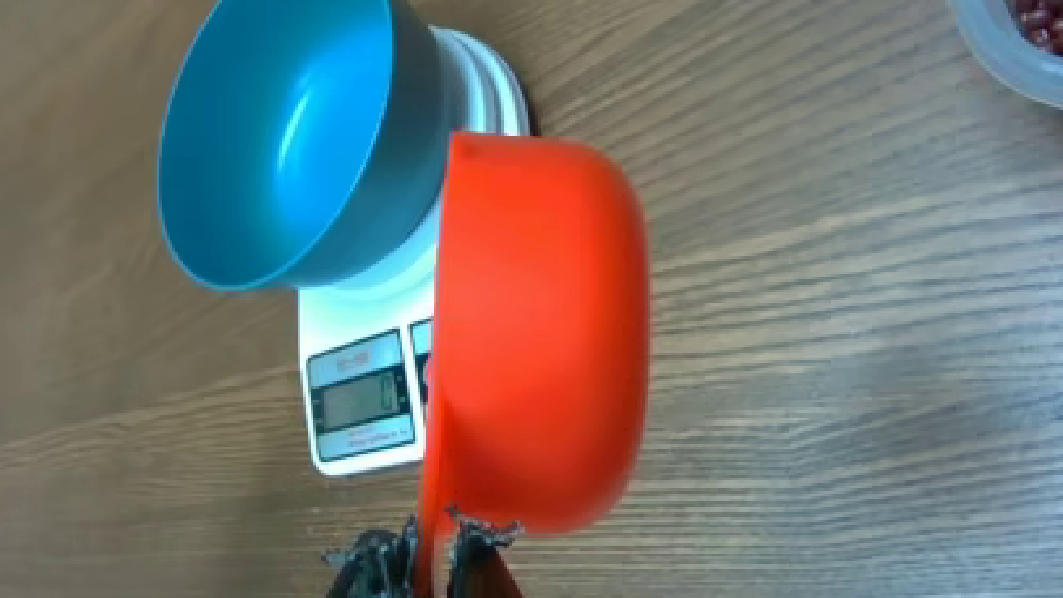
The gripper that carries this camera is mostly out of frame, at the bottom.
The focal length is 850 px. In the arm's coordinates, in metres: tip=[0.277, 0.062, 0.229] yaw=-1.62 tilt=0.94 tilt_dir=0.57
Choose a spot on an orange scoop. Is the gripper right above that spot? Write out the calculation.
Orange scoop: at (521, 346)
Going straight down, the gripper lands at: (905, 545)
Gap right in the picture ≈ 0.012 m (measured parallel to the ground, though from here the point appears left of the landing spot)
Gap up in the picture ≈ 0.025 m
Picture right, in the arm's axes = (cos(yaw), sin(yaw)) = (cos(-1.62), sin(-1.62)) = (-0.049, -0.999)
Picture up, in the arm's axes = (-sin(yaw), cos(yaw)) = (0.999, -0.049)
Move = gap right × picture right + gap up × picture up = 0.012 × (-0.049, -0.999) + 0.025 × (0.999, -0.049) = (0.024, -0.013) m
New position = tip + move = (0.277, 0.062) + (0.024, -0.013) = (0.301, 0.049) m
Length of the move = √(0.024² + (-0.013)²) = 0.027 m
Lined up (within 0.02 m)? 0.027 ≥ 0.02, so no
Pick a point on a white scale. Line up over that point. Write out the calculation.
White scale: at (364, 314)
Going straight down, the gripper lands at: (905, 545)
Gap right in the picture ≈ -0.228 m
Gap up in the picture ≈ 0.106 m
Picture right, in the arm's axes = (cos(yaw), sin(yaw)) = (cos(-1.62), sin(-1.62)) = (-0.049, -0.999)
Picture up, in the arm's axes = (-sin(yaw), cos(yaw)) = (0.999, -0.049)
Move = gap right × picture right + gap up × picture up = -0.228 × (-0.049, -0.999) + 0.106 × (0.999, -0.049) = (0.117, 0.223) m
New position = tip + move = (0.277, 0.062) + (0.117, 0.223) = (0.394, 0.285) m
Length of the move = √(0.117² + 0.223²) = 0.252 m
Lined up to begin with (within 0.02 m)? 0.252 ≥ 0.02, so no
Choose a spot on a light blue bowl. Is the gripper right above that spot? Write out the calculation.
Light blue bowl: at (306, 118)
Going straight down, the gripper lands at: (905, 545)
Gap right in the picture ≈ -0.257 m
Gap up in the picture ≈ 0.215 m
Picture right, in the arm's axes = (cos(yaw), sin(yaw)) = (cos(-1.62), sin(-1.62)) = (-0.049, -0.999)
Picture up, in the arm's axes = (-sin(yaw), cos(yaw)) = (0.999, -0.049)
Move = gap right × picture right + gap up × picture up = -0.257 × (-0.049, -0.999) + 0.215 × (0.999, -0.049) = (0.227, 0.246) m
New position = tip + move = (0.277, 0.062) + (0.227, 0.246) = (0.504, 0.308) m
Length of the move = √(0.227² + 0.246²) = 0.335 m
Lined up (within 0.02 m)? 0.335 ≥ 0.02, so no
